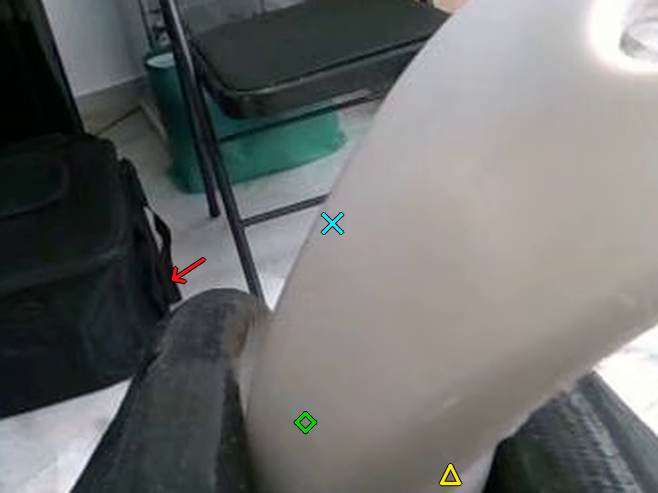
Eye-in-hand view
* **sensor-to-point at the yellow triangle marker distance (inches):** 2.4
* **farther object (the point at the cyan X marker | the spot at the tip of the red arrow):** spot at the tip of the red arrow
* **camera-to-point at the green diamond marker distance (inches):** 2.5
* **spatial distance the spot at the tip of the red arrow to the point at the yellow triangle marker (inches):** 54.7
